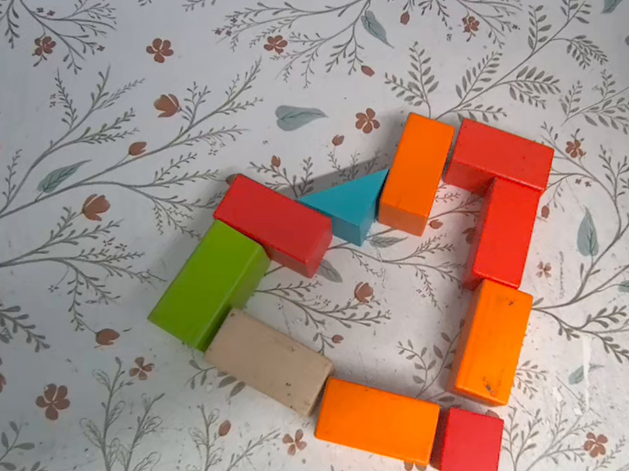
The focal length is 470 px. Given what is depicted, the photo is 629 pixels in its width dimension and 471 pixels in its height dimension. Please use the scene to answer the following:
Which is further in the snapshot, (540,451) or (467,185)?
(467,185)

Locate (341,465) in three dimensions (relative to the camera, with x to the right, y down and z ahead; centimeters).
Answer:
(1.5, 11.7, 24.8)

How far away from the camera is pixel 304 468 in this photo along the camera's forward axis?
249 millimetres

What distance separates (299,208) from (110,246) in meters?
0.12

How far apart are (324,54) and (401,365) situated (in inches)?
8.04

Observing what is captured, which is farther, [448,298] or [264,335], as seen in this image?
[448,298]

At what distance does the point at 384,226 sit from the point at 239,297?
9.5 centimetres

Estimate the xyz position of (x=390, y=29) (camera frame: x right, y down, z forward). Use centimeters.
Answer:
(5.6, -13.5, 34.4)

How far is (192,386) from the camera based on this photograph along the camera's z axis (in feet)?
0.89

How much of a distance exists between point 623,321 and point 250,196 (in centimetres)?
23.3

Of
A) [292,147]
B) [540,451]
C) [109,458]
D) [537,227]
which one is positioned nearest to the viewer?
[540,451]

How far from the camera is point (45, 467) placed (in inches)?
10.39

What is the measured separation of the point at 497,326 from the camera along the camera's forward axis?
9.27 inches

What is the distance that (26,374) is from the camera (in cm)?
28.1

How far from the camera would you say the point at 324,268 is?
0.29 meters

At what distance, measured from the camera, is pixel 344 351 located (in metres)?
0.27

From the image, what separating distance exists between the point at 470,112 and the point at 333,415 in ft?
0.68

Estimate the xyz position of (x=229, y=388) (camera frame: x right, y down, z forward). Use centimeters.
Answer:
(-4.6, 8.0, 26.8)

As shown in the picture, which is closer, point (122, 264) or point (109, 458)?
point (109, 458)

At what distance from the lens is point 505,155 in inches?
10.65

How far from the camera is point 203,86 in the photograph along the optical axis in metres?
0.34

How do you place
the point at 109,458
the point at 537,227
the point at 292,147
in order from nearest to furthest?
1. the point at 109,458
2. the point at 537,227
3. the point at 292,147
